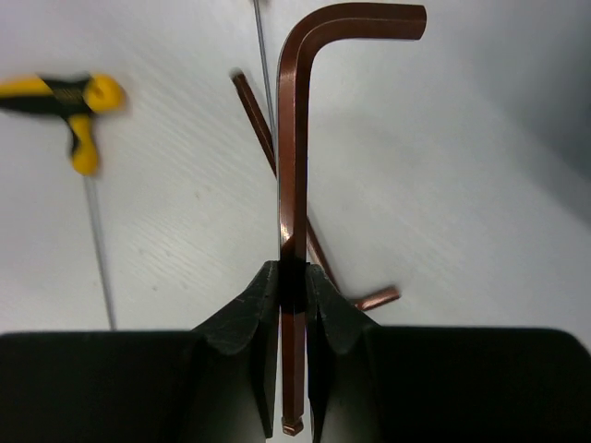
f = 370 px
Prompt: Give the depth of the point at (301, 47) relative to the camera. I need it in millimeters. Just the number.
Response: 114

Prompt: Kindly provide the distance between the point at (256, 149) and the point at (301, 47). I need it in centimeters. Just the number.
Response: 10.4

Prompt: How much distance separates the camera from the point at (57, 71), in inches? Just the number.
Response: 8.2

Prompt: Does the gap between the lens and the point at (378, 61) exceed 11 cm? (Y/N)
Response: Y

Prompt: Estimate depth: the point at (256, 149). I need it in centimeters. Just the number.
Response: 21.4

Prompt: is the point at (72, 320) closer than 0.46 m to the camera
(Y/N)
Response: Y

